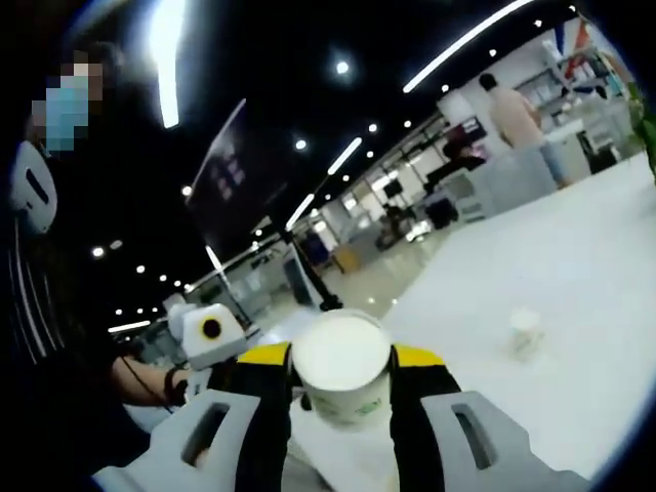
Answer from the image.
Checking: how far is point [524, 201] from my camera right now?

2.5 feet

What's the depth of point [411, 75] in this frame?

8.7 feet

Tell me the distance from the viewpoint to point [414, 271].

11.1 feet

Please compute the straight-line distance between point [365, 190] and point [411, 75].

9.8 feet

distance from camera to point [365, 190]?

17.0 feet

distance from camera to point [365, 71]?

7.8 feet

